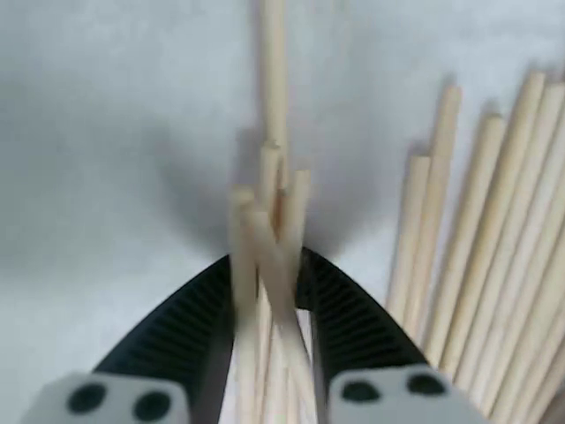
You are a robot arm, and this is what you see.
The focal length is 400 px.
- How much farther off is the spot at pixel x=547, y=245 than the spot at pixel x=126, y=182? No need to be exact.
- 22mm
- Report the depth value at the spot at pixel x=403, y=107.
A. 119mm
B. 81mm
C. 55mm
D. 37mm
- A.
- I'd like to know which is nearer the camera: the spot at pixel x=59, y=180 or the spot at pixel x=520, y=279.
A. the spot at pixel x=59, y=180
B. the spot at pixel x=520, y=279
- A.
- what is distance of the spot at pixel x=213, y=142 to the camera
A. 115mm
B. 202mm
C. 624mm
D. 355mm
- A.
